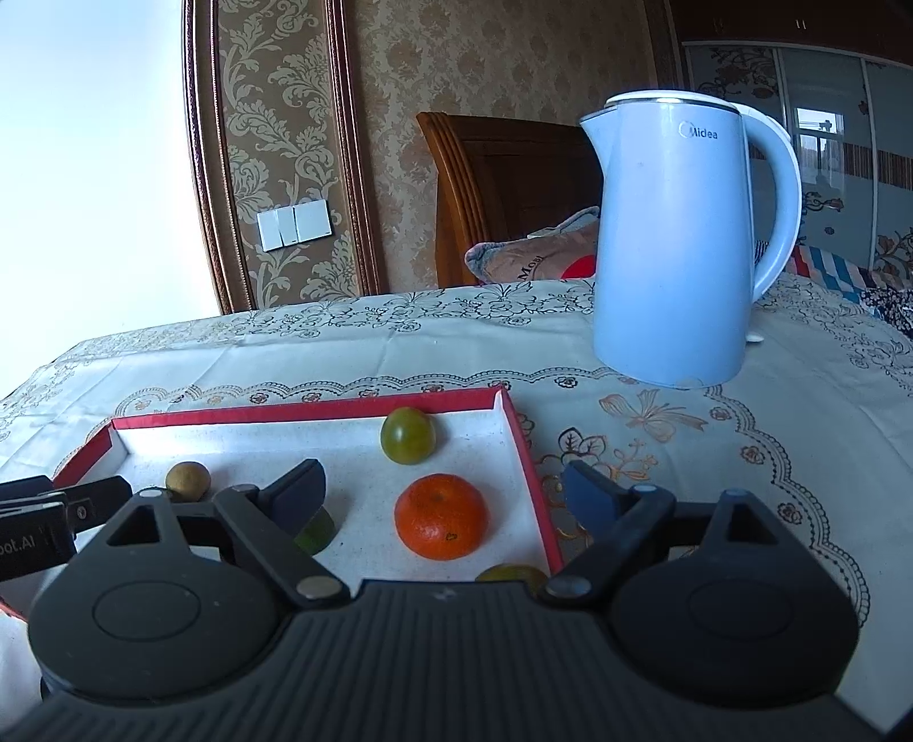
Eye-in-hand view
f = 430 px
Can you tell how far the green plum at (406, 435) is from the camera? The green plum at (406, 435) sits about 24.7 cm away.
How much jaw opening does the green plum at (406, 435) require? About 3.4 cm across.
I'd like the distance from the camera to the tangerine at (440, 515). Its depth is about 18.1 cm.
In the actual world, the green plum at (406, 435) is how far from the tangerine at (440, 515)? 7.4 cm
